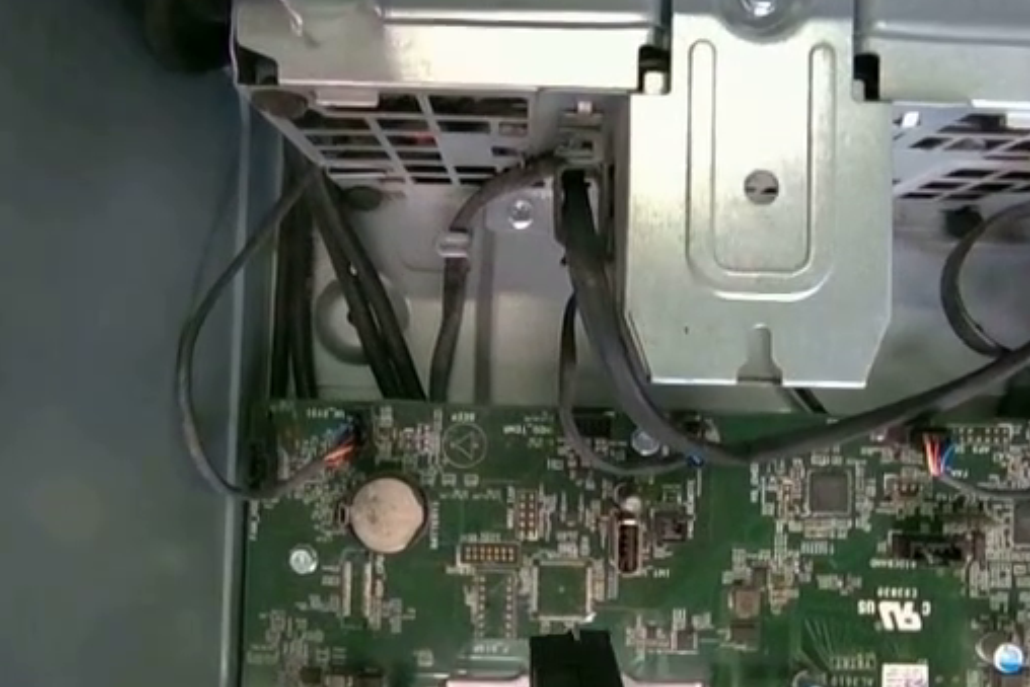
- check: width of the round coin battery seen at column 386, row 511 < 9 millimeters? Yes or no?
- no
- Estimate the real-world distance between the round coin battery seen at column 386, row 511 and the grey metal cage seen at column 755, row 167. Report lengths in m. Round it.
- Roughly 0.13 meters.
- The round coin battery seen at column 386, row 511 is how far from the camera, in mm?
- That's 218 millimeters.
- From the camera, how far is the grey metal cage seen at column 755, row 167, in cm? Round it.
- Around 14 centimeters.
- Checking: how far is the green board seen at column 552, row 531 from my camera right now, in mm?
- It's 224 millimeters away.
